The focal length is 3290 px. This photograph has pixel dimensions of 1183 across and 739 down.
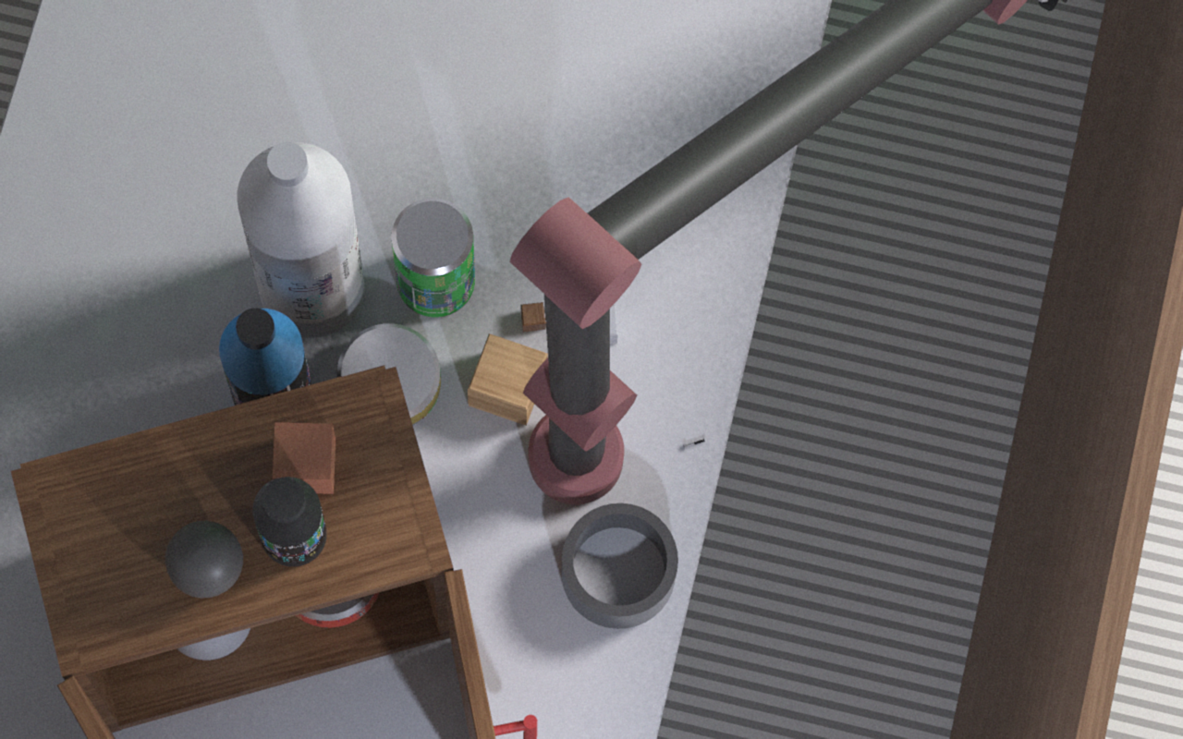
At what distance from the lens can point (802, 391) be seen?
3.447 meters

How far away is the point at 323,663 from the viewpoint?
2.657 m

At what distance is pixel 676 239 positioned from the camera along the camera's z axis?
2782 mm

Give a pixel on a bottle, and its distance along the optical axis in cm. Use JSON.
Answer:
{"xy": [302, 236], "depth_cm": 251.9}

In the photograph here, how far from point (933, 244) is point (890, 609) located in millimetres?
400

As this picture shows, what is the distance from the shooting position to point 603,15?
2838 millimetres

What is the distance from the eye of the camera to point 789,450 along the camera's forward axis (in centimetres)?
342.9

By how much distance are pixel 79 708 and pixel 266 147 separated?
0.593m

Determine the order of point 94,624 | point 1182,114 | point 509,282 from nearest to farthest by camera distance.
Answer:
1. point 94,624
2. point 1182,114
3. point 509,282

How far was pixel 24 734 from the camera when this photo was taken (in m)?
2.652

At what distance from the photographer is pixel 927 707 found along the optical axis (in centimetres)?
335.5

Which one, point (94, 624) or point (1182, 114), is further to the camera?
point (1182, 114)

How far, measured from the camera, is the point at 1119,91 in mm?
3161

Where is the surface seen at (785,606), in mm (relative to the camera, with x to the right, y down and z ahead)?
(199, 243, 3382)

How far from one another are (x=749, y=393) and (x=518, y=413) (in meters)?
0.775

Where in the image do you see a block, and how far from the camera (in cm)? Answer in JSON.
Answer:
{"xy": [532, 317], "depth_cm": 274.0}

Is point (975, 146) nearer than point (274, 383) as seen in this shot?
No

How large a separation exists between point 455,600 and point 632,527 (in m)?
0.302

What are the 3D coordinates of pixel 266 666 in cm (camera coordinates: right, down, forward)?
(-26.2, 24.0, 265.6)
